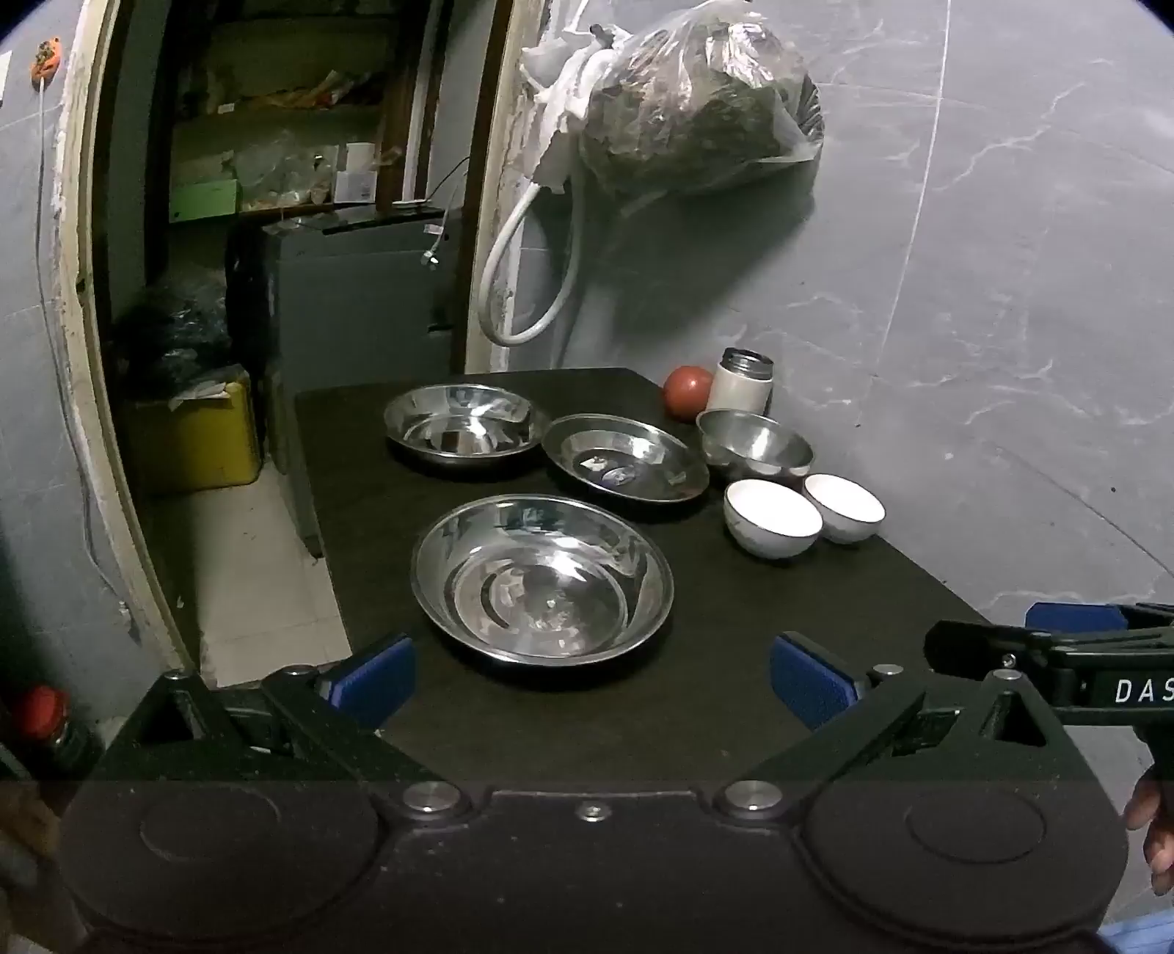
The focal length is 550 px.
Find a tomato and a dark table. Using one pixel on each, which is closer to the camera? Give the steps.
Tomato: pixel (687, 391), depth ≈ 62.6 cm
Dark table: pixel (734, 690), depth ≈ 31.0 cm
Comparison: 31.0 < 62.6
Answer: dark table
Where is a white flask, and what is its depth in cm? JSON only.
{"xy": [743, 382], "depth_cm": 56.5}
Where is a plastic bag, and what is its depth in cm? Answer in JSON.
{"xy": [683, 111], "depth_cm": 43.2}
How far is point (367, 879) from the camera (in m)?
0.043
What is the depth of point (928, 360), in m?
0.424
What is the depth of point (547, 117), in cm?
59.8
